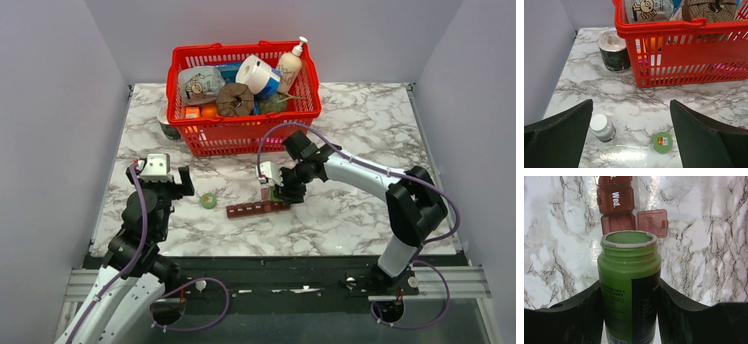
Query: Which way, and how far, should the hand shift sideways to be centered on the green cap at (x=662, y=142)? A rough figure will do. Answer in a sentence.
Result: The TCP must translate sideways to align with the green cap at (x=662, y=142), by 3 inches to the right.
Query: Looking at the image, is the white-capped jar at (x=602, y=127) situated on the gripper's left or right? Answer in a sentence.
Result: With the gripper as reference, the white-capped jar at (x=602, y=127) sits to the left.
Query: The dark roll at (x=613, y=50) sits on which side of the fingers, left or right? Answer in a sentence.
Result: The lateral correction needed for the dark roll at (x=613, y=50) is to the left.
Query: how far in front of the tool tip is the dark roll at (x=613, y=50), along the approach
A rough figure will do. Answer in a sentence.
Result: Along the gripper's pointing direction, the dark roll at (x=613, y=50) lies ahead of the fingertips by 10 inches.
